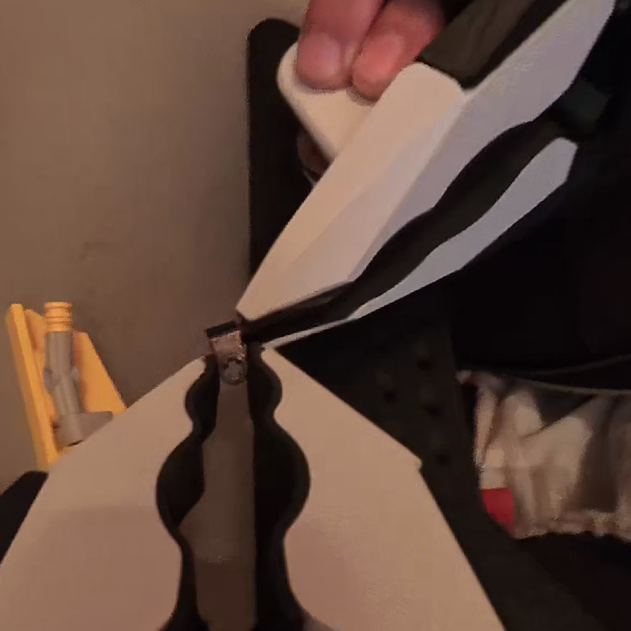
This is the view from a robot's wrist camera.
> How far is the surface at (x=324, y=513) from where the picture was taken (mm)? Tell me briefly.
From where the picture was taken, the surface at (x=324, y=513) is about 84 millimetres away.
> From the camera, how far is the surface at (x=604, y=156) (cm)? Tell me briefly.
The surface at (x=604, y=156) is at a depth of 19.4 centimetres.
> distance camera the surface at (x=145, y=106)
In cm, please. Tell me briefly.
The surface at (x=145, y=106) is at a depth of 25.6 centimetres.
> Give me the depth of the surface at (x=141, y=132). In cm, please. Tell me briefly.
From where the picture was taken, the surface at (x=141, y=132) is about 24.6 centimetres away.
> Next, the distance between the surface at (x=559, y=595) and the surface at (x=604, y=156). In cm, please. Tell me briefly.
The surface at (x=604, y=156) lies at a distance from the surface at (x=559, y=595) of about 15.2 centimetres.
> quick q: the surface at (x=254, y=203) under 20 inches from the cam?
yep
